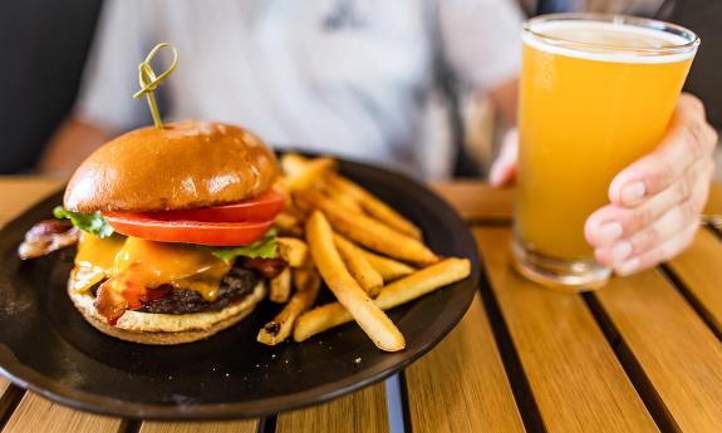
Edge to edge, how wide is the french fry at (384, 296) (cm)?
Just about 1.0 cm.
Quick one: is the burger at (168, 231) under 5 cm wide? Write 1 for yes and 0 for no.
0
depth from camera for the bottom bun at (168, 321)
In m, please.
0.423 m or so.
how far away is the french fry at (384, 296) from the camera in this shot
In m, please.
About 0.430 m from the camera.
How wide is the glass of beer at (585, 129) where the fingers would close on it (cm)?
7.3 cm, roughly.
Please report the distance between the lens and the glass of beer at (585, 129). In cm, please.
Looks like 45.2 cm.
